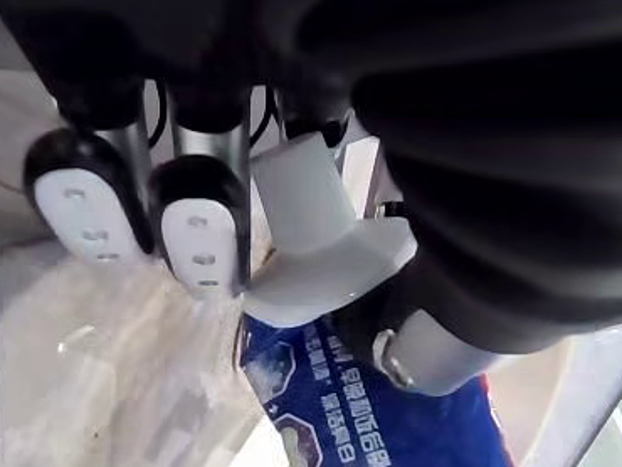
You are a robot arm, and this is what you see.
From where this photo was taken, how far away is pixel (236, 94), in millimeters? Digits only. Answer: 81
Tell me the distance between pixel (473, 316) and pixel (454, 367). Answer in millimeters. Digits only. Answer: 13
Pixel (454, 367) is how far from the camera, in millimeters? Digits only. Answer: 84
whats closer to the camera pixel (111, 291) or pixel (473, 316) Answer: pixel (473, 316)
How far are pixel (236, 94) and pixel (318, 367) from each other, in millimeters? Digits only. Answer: 52
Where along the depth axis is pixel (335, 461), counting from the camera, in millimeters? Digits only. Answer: 92
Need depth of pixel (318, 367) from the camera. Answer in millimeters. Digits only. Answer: 98
